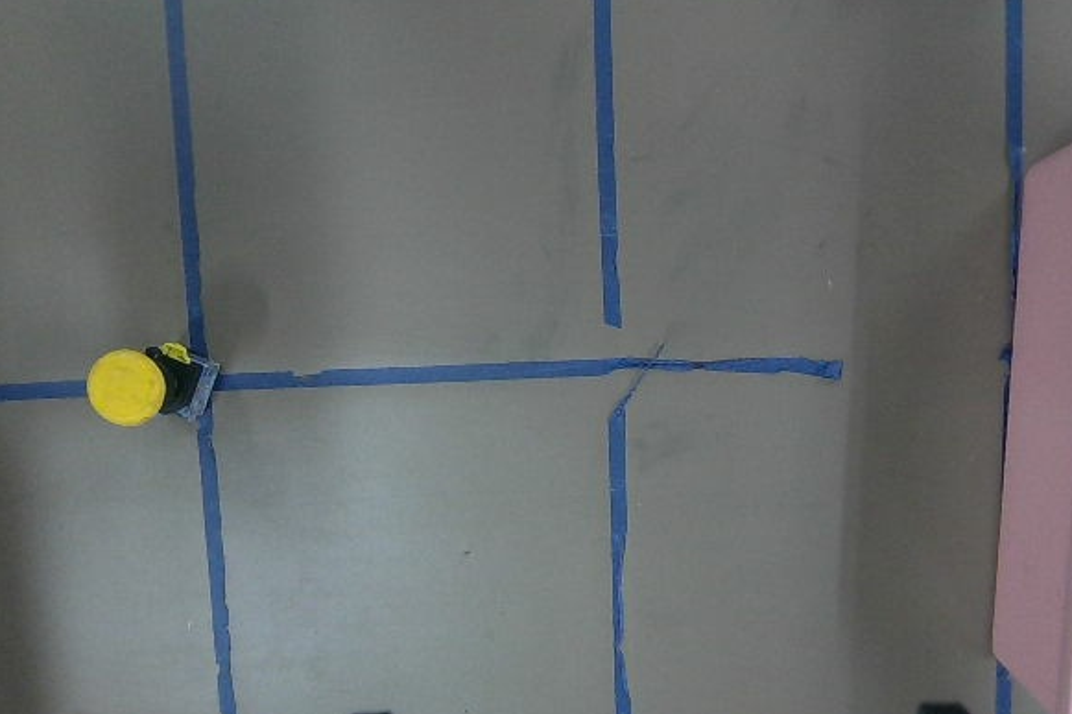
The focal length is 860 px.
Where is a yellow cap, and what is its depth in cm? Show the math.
Location: (126, 380)
Endpoints: (99, 360), (153, 415)
Span in the image = sqrt((153 - 99)**2 + (415 - 360)**2) = 77 px
Actual span ~ 3.8 cm
Depth = focal length * actual span / span in the image = 860 * 3.8 / 77 = 42.4 cm
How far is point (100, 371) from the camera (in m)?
0.427
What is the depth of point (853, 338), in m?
0.505
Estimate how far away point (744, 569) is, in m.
0.519
